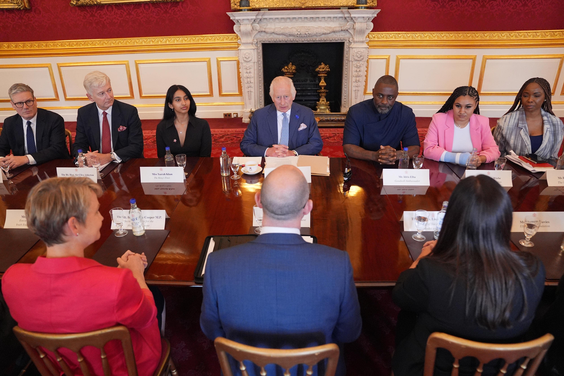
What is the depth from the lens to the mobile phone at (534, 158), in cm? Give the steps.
Edge pixels: (527, 153), (545, 162)
Physical size across the view ≈ 14.0 cm
Apparent size = √((545 - 527)² + (162 - 153)²) = 20 px
Focal length ≈ 350 px
Depth = focal length · physical size / apparent size = 350 · 14.0 / 20 = 245.0 cm
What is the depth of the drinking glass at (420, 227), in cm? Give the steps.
Edge pixels: (422, 209), (418, 241)
Physical size across the view ≈ 14.7 cm
Apparent size = √((422 - 418)² + (241 - 209)²) = 32 px
Depth = focal length · physical size / apparent size = 350 · 14.7 / 32 = 160.8 cm
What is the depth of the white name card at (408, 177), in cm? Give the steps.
Edge pixels: (382, 177), (429, 177)
Physical size across the view ≈ 28.4 cm
Apparent size = 429 - 382 = 47 px
Depth = focal length · physical size / apparent size = 350 · 28.4 / 47 = 211.5 cm
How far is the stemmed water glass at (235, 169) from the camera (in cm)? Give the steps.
Edge pixels: (235, 156), (235, 179)
Physical size across the view ≈ 15.0 cm
Apparent size = 179 - 156 = 23 px
Depth = focal length · physical size / apparent size = 350 · 15.0 / 23 = 228.3 cm
